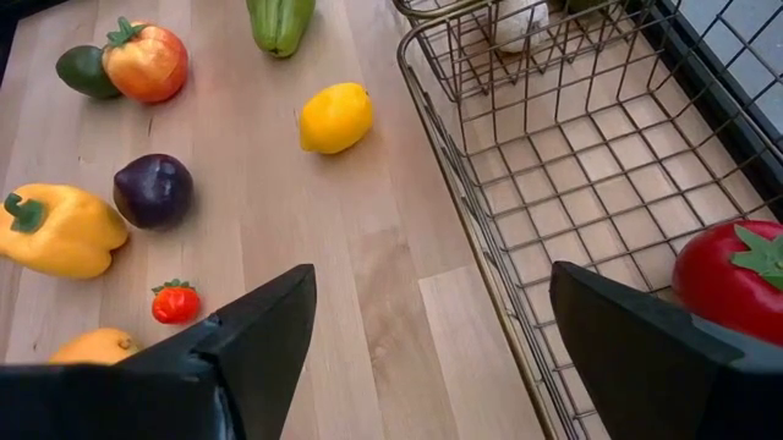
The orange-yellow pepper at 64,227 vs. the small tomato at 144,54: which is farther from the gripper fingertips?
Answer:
small tomato
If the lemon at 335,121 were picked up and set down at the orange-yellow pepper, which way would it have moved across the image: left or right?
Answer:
left
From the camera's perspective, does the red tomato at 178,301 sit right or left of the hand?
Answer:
left
